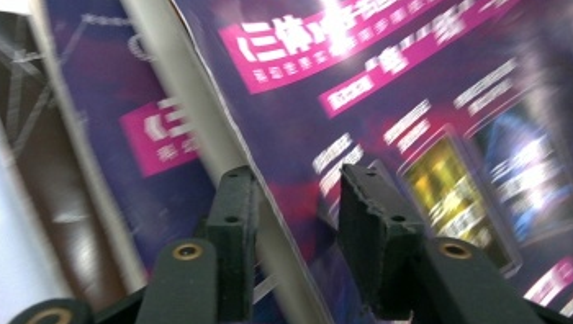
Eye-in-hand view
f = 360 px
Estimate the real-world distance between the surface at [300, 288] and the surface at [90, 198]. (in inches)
Best guess: 3.0 in.
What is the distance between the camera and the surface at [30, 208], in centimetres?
10.2 cm or so.
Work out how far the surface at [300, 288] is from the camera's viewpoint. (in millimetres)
Approximately 121 mm.
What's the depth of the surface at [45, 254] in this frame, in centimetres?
Roughly 10.4 cm.
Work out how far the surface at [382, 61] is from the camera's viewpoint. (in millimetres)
It's 155 mm away.
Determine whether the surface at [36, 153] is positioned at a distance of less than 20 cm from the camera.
yep
